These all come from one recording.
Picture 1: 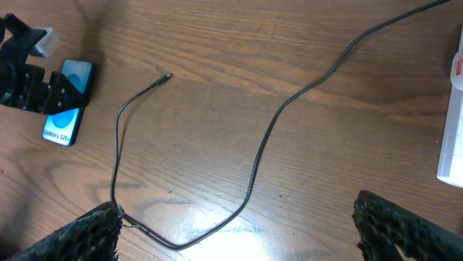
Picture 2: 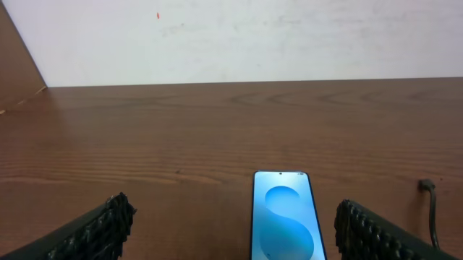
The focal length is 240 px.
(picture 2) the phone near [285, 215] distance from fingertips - 19 centimeters
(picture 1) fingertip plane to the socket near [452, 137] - 16 centimeters
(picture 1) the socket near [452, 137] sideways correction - 25 centimeters to the right
